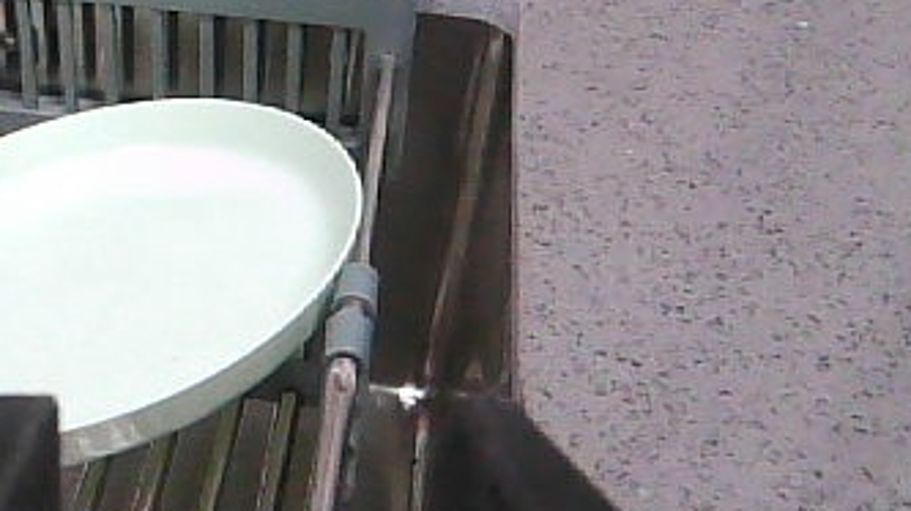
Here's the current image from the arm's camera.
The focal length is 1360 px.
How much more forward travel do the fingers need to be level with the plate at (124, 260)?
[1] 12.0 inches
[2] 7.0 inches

1

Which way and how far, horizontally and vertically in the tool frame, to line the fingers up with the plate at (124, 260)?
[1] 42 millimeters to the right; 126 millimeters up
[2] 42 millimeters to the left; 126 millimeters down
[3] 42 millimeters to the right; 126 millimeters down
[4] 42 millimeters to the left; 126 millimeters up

2

